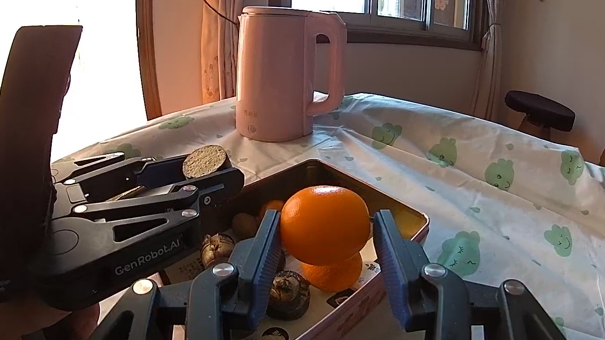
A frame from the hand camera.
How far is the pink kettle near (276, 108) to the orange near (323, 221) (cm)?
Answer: Looks like 34.6 cm.
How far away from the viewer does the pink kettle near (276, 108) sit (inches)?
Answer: I'd estimate 16.9 in.
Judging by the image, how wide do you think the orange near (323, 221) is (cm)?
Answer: Best guess: 3.7 cm.
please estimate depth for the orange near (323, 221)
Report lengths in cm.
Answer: I'd estimate 10.3 cm.
